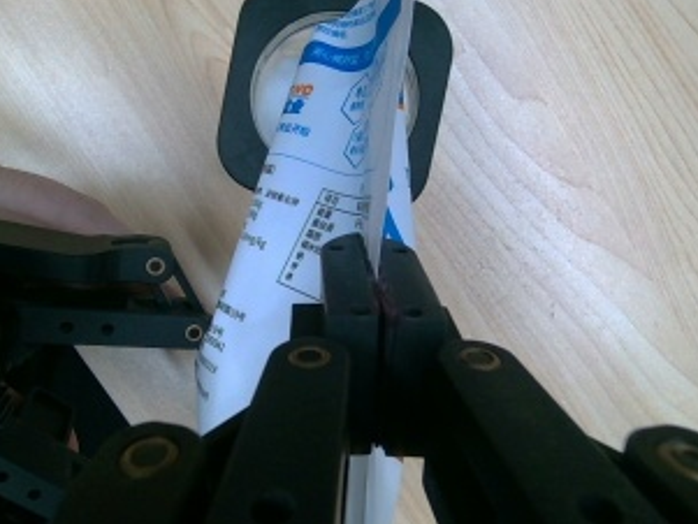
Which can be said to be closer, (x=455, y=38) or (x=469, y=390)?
(x=469, y=390)

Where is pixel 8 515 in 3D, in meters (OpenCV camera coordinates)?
(-0.097, 0.072, 0.138)

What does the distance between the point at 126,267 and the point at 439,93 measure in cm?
11.5

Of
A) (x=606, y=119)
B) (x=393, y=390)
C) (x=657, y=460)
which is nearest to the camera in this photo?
(x=657, y=460)

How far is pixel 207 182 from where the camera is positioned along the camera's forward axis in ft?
0.813

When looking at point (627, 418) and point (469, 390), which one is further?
point (627, 418)

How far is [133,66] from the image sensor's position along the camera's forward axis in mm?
240

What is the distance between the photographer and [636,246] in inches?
10.57

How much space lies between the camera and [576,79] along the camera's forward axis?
0.258 metres

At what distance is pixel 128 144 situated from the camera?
0.243m

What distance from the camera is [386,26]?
0.436ft

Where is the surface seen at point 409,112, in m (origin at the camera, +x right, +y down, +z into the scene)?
(0.020, -0.052, 0.175)

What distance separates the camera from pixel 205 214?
24.9 cm

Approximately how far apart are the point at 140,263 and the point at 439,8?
0.655ft

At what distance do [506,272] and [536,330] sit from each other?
0.035 metres

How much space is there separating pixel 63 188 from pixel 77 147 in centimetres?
9.1

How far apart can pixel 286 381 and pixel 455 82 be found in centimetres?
22.3

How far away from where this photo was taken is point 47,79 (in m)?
0.238

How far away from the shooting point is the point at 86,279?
0.126m

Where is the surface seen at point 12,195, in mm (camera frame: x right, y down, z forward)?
(-108, -21, 156)

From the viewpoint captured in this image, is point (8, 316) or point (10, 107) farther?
point (10, 107)

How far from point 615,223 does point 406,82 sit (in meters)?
0.155

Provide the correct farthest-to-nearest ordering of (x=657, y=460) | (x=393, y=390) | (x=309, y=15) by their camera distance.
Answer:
(x=309, y=15) → (x=393, y=390) → (x=657, y=460)
